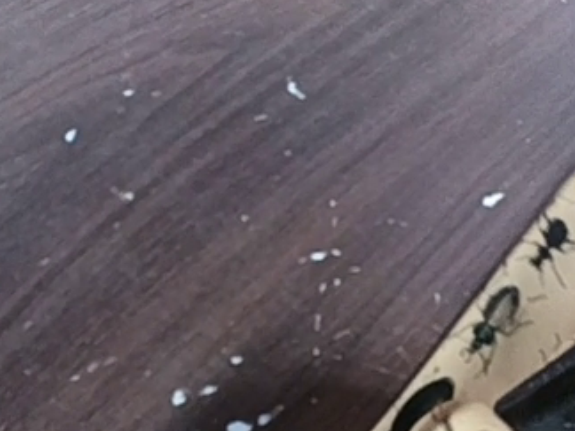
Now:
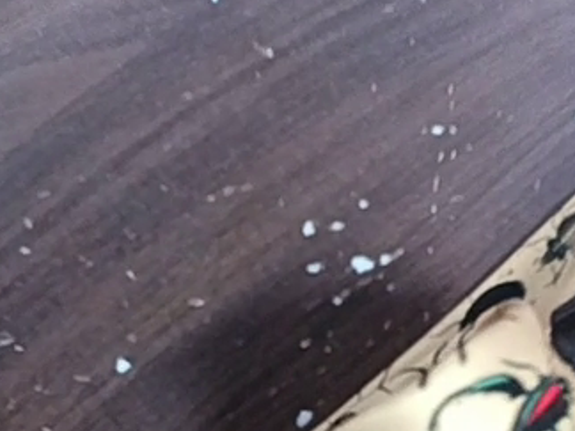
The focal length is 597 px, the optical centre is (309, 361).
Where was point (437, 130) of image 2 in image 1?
[318, 256]
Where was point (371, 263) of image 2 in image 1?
[249, 426]
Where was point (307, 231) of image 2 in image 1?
[178, 400]
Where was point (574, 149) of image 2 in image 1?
[482, 243]
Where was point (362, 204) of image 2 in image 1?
[235, 360]
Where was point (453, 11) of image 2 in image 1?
[336, 105]
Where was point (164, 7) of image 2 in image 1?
[18, 158]
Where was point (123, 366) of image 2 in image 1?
out of view
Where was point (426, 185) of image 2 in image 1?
[306, 325]
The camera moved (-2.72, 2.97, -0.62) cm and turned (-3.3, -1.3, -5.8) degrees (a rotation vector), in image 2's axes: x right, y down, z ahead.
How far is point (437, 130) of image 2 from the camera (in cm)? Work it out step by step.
Same point in image 1: (318, 256)
Lens distortion: too large to triangulate
Depth ≈ 15.8 cm
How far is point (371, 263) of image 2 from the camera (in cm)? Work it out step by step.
Same point in image 1: (249, 426)
Lens distortion: small
Corrected for the turn = (249, 426) rotated by (3.3, 1.3, 5.8) degrees = (258, 386)
Parallax in y = 386 − 263 = 123 px
Pixels from centre = 386 − 361 = 25 px
Depth = (focal length × move down − pixels from centre × move ahead) / parallax = (597 × 2.97 − 25 × (-0.62)) / 123 = (1773.09 − (-15.5)) / 123 = 1788.59 / 123 = 14.5 cm
